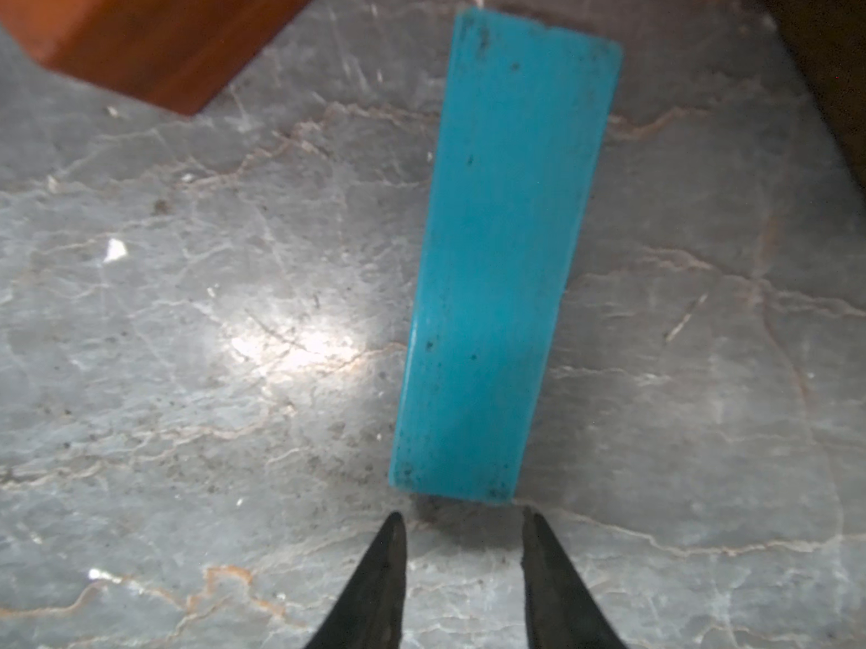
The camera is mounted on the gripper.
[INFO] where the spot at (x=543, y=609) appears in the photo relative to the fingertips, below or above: below
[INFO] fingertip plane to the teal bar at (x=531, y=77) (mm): 12
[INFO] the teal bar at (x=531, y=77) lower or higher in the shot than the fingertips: higher
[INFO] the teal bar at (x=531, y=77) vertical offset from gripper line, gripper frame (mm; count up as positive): 94
